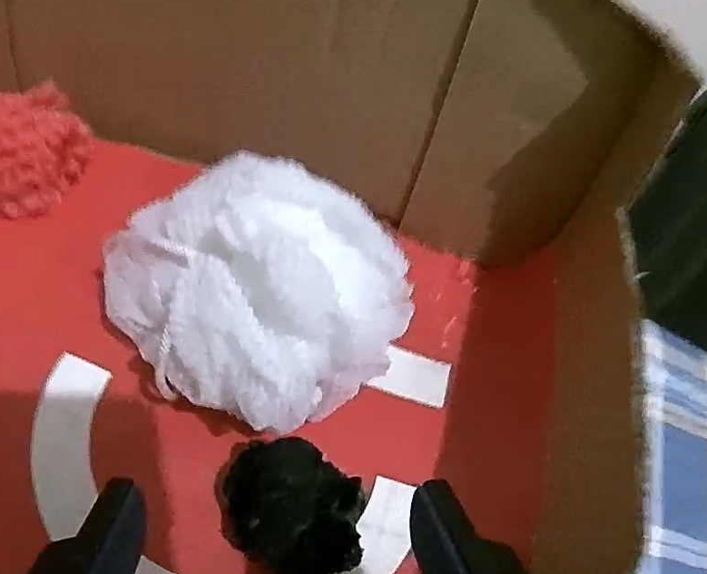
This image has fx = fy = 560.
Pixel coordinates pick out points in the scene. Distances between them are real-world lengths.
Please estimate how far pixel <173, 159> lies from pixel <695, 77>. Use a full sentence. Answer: The distance of pixel <173, 159> from pixel <695, 77> is about 22.9 cm.
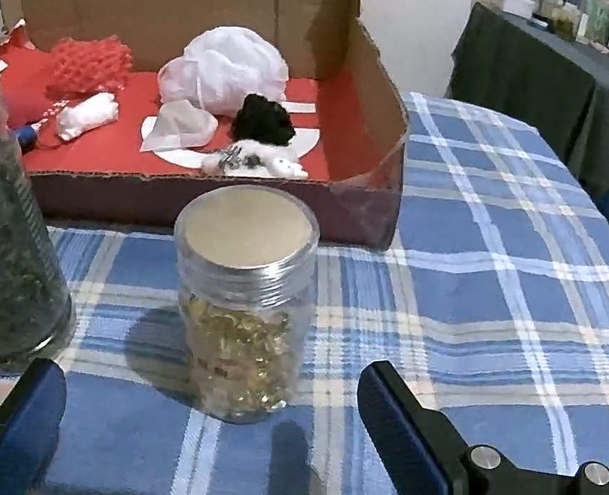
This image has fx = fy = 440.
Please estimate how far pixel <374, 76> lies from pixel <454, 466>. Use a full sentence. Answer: The distance of pixel <374, 76> from pixel <454, 466> is about 24.7 cm.
